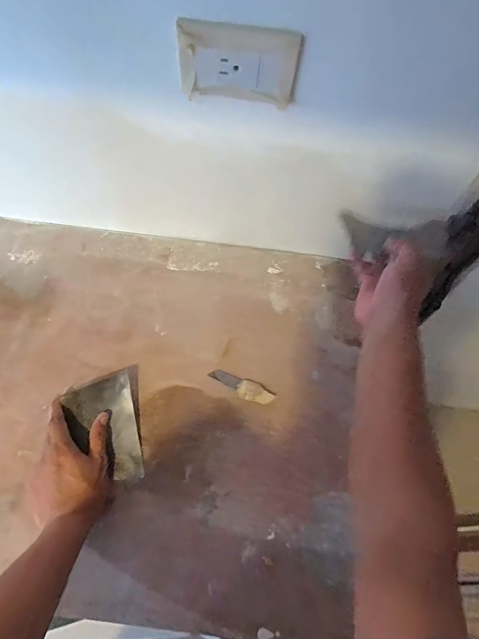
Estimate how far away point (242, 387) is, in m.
0.544
